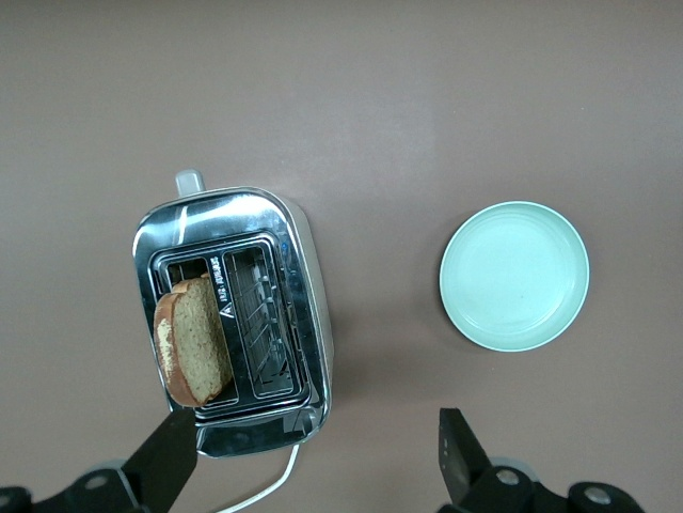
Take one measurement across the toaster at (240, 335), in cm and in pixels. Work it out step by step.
True span ~ 24.5 cm
Opposite edges: (213, 190), (262, 451)
Apparent span = sqrt((262 - 213)**2 + (451 - 190)**2) = 266 px
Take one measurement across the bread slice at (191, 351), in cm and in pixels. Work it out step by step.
True span ~ 10.7 cm
Opposite edges: (176, 284), (204, 404)
Apparent span = sqrt((204 - 176)**2 + (404 - 284)**2) = 123 px
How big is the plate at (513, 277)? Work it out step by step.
True span ~ 19.9 cm
Opposite edges: (514, 201), (514, 351)
Apparent span = 351 - 201 = 150 px
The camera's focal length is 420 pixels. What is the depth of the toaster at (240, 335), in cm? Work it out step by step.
Distance from the camera = focal length * true span / apparent span = 420 * 24.5 / 266 = 38.7 cm
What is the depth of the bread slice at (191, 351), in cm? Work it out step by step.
Distance from the camera = focal length * true span / apparent span = 420 * 10.7 / 123 = 36.5 cm
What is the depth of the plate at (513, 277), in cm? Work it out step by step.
Distance from the camera = focal length * true span / apparent span = 420 * 19.9 / 150 = 55.7 cm
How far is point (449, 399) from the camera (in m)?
0.58
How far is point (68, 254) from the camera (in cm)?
54.9
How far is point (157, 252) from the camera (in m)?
0.37
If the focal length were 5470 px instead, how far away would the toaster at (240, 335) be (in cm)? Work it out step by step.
Distance from the camera = focal length * true span / apparent span = 5470 * 24.5 / 266 = 503.8 cm
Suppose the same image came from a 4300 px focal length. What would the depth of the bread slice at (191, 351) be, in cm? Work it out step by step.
Distance from the camera = focal length * true span / apparent span = 4300 * 10.7 / 123 = 374.1 cm
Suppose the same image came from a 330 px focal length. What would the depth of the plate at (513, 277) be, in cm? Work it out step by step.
Distance from the camera = focal length * true span / apparent span = 330 * 19.9 / 150 = 43.8 cm
